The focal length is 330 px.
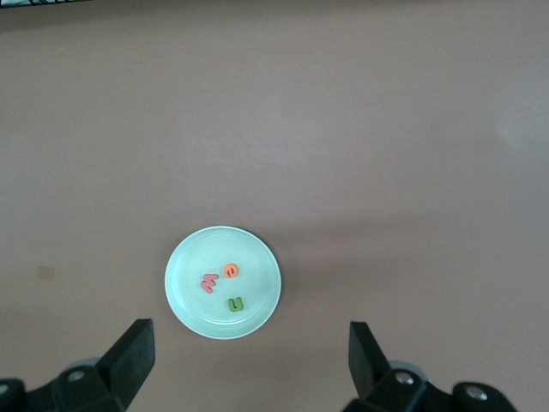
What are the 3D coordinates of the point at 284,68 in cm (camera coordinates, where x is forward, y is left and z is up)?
(55.8, -1.3, 23.4)

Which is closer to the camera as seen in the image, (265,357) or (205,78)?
(205,78)

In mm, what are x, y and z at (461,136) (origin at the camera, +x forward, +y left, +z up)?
(563, -315, 122)

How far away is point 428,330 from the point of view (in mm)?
590

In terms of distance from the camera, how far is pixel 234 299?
1.924ft

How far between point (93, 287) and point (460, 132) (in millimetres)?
700

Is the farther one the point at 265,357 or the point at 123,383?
the point at 265,357

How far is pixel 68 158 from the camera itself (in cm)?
57.5

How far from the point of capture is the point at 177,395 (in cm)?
60.8

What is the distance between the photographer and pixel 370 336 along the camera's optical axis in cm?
13.1

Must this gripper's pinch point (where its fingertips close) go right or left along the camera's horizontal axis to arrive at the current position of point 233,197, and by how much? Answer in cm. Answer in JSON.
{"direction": "left", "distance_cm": 6.4}

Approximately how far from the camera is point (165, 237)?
58.5 cm

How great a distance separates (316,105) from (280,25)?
5.70 inches

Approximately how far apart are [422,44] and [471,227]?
12.77 inches

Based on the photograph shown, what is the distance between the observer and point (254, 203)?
1.896 ft

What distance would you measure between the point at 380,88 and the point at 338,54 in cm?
9.1

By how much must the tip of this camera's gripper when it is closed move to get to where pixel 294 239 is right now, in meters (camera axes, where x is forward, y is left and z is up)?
(0.418, -0.042, 0.004)

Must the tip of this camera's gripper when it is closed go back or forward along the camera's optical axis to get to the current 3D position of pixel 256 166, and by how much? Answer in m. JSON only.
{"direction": "forward", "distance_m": 0.409}

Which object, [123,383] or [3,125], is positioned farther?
[3,125]

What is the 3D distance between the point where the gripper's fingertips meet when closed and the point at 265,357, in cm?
48.5

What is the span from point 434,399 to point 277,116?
513 millimetres

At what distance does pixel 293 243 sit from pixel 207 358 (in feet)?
0.87

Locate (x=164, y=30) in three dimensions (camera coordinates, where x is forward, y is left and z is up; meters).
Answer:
(0.556, 0.190, 0.298)

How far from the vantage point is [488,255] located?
578 millimetres

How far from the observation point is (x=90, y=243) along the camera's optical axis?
58.8 cm
